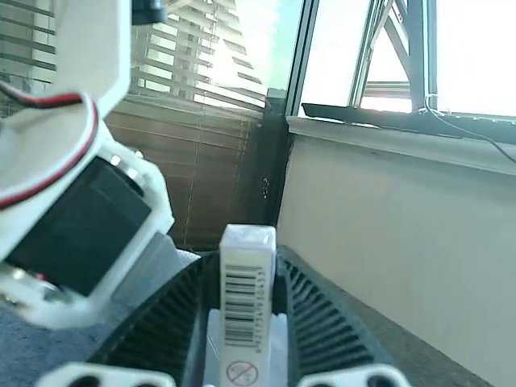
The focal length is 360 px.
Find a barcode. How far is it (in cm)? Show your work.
Position in the image: (246, 306)
Edges: (224, 304), (257, 307)
Span in pixels = sqrt((257 - 224)^2 + (307 - 304)^2) = 33 px
Actual span ≈ 1.1 cm
Distance = focal length * actual span / span in pixels = 360 * 1.1 / 33 = 12.0 cm
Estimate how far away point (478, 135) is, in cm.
40.7
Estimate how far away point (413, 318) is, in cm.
49.5
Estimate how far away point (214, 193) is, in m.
0.715
